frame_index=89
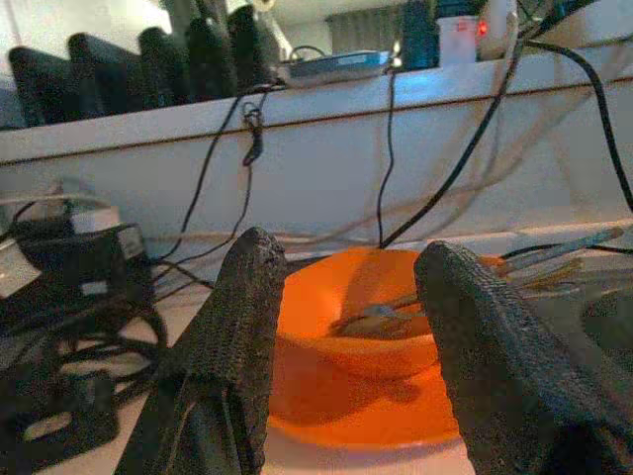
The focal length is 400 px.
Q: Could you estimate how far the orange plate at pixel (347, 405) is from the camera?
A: 27.2 cm
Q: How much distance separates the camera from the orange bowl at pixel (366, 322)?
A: 33.1 cm
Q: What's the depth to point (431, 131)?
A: 45.4 cm
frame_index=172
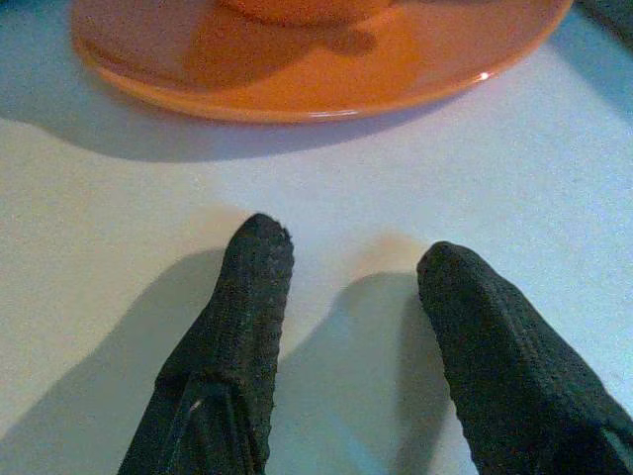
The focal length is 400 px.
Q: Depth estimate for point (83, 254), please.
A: 11.5 cm
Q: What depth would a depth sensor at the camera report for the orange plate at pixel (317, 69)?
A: 15.7 cm
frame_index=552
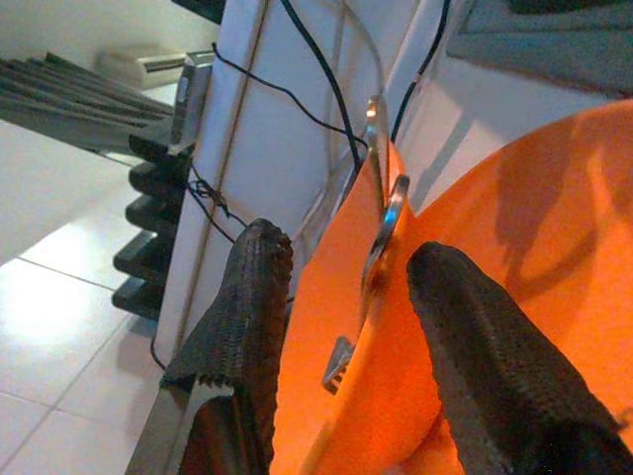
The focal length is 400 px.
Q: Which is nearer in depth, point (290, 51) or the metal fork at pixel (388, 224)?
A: The metal fork at pixel (388, 224)
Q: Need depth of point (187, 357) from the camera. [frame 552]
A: 6.4 cm
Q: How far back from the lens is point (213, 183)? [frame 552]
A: 54.3 cm
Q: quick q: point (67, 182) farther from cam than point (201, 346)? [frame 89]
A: Yes
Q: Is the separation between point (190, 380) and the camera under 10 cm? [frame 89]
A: Yes
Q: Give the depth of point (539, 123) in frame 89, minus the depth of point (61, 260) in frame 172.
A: 32.8 cm
